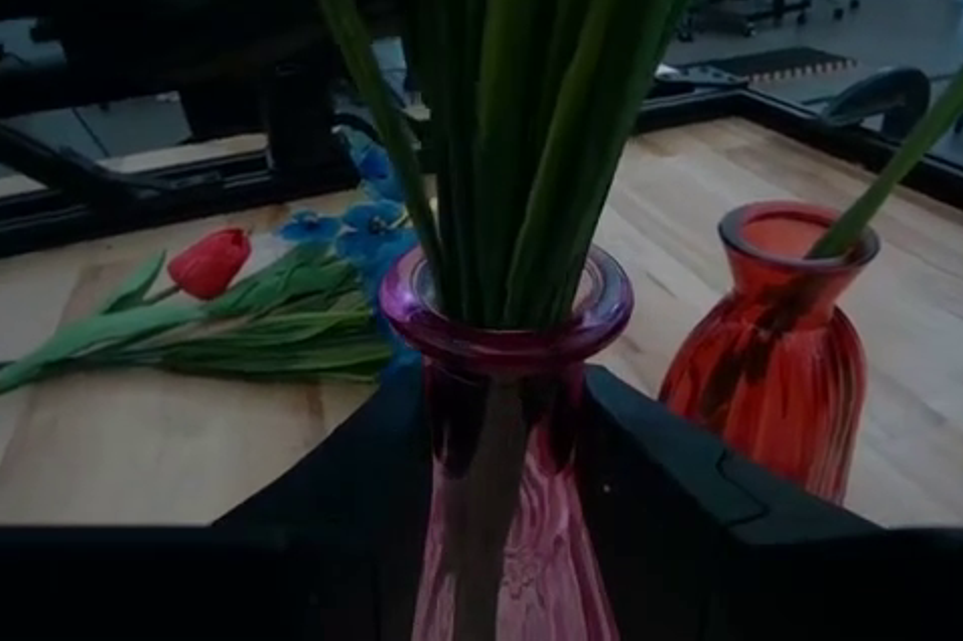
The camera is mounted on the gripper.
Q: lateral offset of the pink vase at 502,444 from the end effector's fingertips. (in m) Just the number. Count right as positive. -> -0.002
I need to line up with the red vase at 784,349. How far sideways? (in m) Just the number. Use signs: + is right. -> +0.078
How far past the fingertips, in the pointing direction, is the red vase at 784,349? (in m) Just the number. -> 0.057
